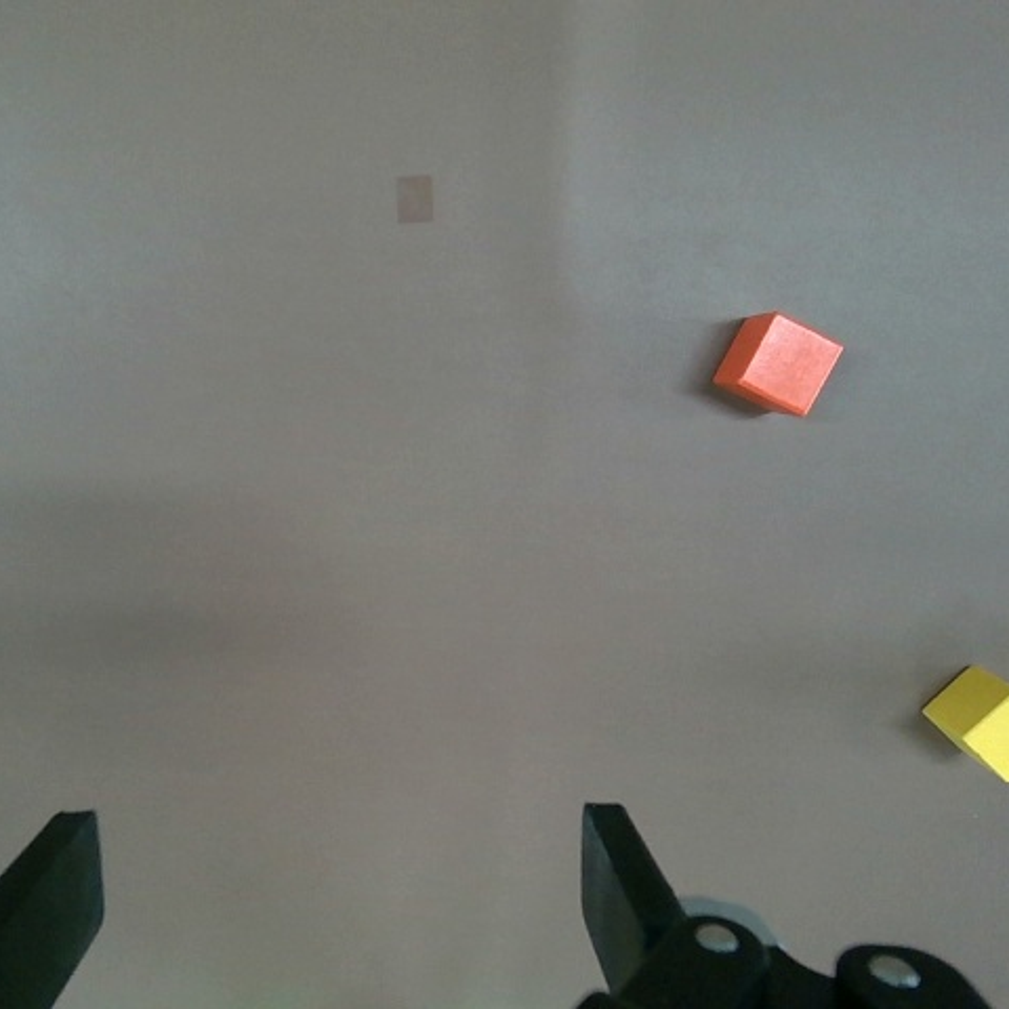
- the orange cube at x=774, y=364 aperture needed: 0.062 m
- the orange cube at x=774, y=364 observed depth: 0.505 m
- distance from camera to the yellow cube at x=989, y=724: 0.543 m
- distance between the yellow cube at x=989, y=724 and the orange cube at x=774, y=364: 0.288 m
